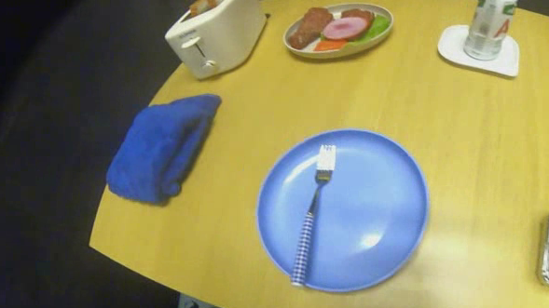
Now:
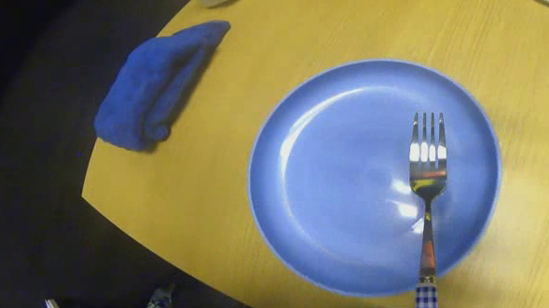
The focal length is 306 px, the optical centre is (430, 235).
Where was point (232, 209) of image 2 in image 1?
[240, 246]
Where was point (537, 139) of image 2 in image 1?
[455, 173]
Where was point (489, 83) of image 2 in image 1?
[417, 139]
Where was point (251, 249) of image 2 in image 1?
[257, 279]
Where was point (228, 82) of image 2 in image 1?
[227, 150]
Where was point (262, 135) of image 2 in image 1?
[263, 192]
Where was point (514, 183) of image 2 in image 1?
[443, 206]
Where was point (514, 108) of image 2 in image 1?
[436, 154]
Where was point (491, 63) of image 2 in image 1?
[417, 124]
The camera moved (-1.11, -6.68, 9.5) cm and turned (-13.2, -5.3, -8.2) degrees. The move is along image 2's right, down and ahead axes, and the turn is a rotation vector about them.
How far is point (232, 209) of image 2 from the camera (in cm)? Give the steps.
Same point in image 1: (240, 246)
Lens distortion: too large to triangulate
Depth by eye ≈ 25.3 cm
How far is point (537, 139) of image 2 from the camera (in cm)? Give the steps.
Same point in image 1: (455, 173)
Lens distortion: too large to triangulate
Depth by eye ≈ 24.7 cm
